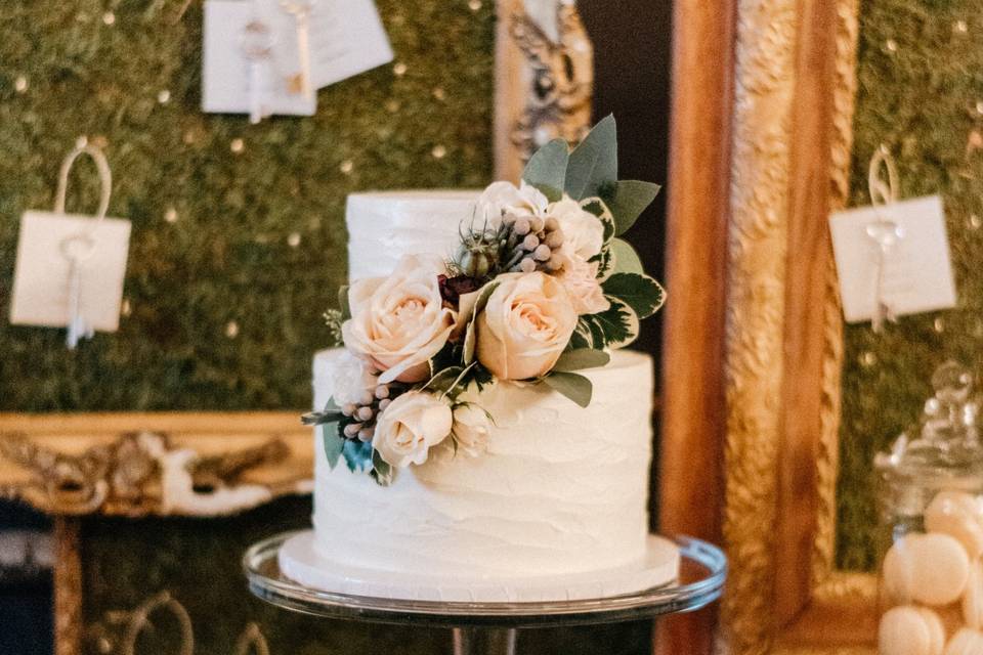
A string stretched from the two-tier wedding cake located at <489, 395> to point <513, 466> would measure 2 inches.
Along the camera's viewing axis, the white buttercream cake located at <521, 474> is 37 inches out.
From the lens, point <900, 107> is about 46 inches away.
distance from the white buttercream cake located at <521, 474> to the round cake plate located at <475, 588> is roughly 3 inches
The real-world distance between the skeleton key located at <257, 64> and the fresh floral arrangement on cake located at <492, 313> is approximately 15 inches.
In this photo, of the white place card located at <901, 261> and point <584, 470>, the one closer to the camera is point <584, 470>.
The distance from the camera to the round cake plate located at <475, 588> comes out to 36 inches.
